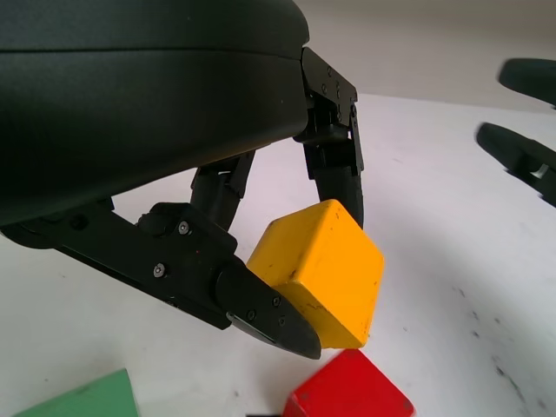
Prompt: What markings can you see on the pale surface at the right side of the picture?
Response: There are small dark specks and smudges on it.

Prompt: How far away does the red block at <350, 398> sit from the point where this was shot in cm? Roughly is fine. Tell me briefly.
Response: About 17cm.

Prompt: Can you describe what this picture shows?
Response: A black robotic gripper is holding a yellow-orange block above a pale surface, with a red block and a green object partly in view below and other dark fingers at the right edge.

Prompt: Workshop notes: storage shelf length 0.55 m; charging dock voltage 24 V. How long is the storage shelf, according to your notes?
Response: The storage shelf is 0.55 m long.

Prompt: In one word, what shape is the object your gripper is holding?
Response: Cube

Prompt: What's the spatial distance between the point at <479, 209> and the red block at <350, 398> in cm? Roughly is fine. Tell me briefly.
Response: About 26cm, straight-line.

